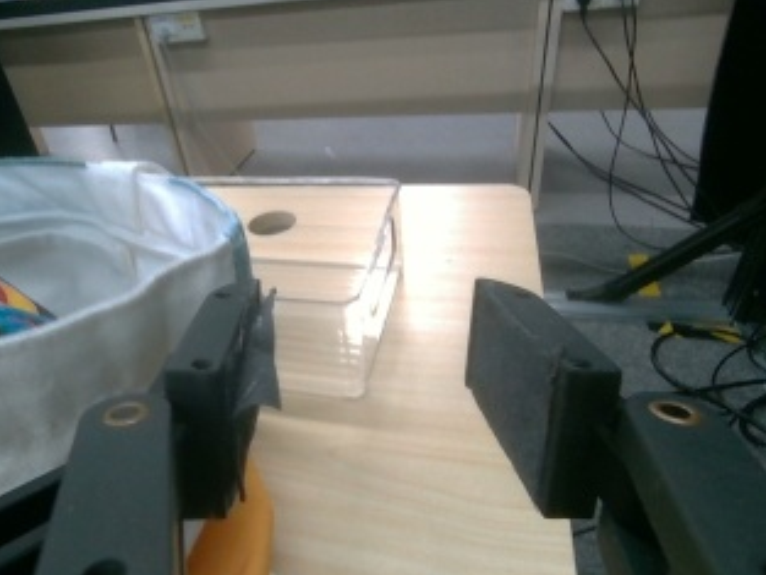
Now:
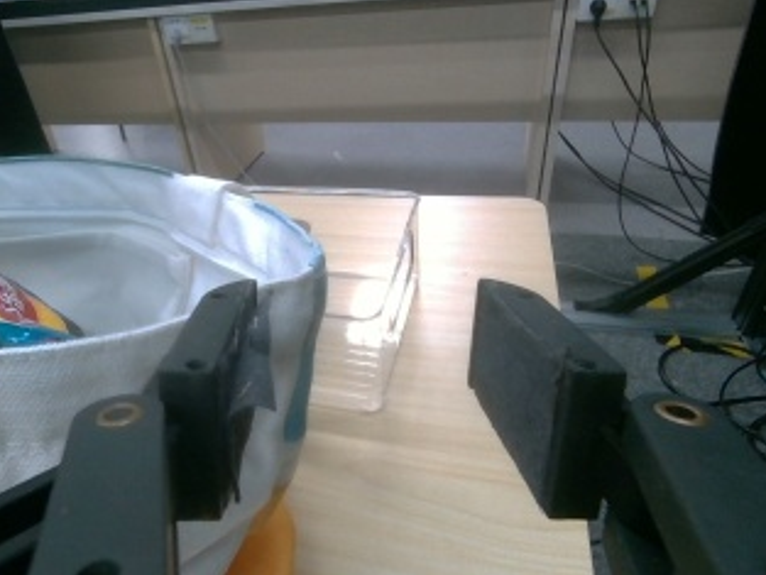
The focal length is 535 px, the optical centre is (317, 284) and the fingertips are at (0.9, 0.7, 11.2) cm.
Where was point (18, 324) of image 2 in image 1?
out of view
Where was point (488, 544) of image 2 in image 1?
[470, 524]
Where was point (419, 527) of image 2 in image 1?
[402, 510]
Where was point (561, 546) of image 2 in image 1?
[541, 524]
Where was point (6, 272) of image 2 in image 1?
out of view
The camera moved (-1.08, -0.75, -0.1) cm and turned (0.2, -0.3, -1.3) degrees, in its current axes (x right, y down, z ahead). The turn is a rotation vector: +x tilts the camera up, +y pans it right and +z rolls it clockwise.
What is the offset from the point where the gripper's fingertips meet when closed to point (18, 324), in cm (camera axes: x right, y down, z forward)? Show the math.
Match in image 1: out of view, so can't triangulate
Depth: about 19.7 cm
Right of the camera = (x - centre x) * depth / focal length = (18 - 317) * 19.7 / 535 = -11.0 cm
Down from the camera = (y - centre y) * depth / focal length = (324 - 284) * 19.7 / 535 = 1.5 cm
Offset = (right, down, depth) - fingertips = (-11.0, 1.5, 19.7) - (0.9, 0.7, 11.2) = (-11.9, 0.8, 8.5) cm
Between the fingers? no
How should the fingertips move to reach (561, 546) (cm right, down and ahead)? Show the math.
Match in image 1: (541, 524)
Lens distortion: small
With the camera's turn undone = (541, 524) rotated by (-0.2, 0.3, 1.3) degrees = (539, 532)
Parallax in x = 539 - 561 = -22 px
Pixels from centre = 539 - 317 = 222 px
Depth = (focal length * move right - pixels from centre * move ahead) / parallax = (535 * (-1.08) - 222 * (-0.1)) / (-22) = (-577.8 - (-22.2)) / (-22) = -555.6 / (-22) = 25.3 cm
Right of the camera: about 11.7 cm
Down from the camera: about 12.5 cm
Offset = (right, down, depth) - fingertips = (11.7, 12.5, 25.3) - (0.9, 0.7, 11.2) = (10.8, 11.8, 14.1) cm
Between the fingers? no
